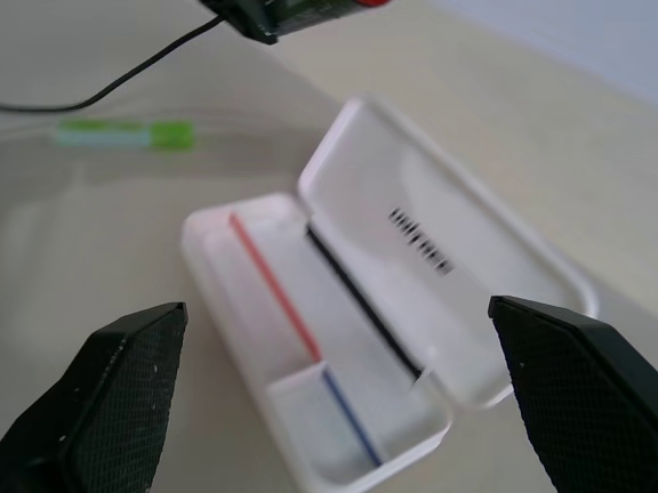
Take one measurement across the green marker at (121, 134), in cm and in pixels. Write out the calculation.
Physical size ≈ 10.1 cm
Endpoints: (54, 134), (193, 136)
Apparent size = √((193 − 54)² + (136 − 134)²) = 139 px
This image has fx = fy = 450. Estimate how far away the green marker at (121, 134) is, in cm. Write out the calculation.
Depth = focal length × physical size ÷ apparent size = 450 × 10.1 ÷ 139 = 32.7 cm
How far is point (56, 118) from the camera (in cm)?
34.6
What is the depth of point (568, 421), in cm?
7.3
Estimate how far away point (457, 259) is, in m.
0.229
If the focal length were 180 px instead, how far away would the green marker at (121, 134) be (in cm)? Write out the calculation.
Depth = focal length × physical size ÷ apparent size = 180 × 10.1 ÷ 139 = 13.1 cm
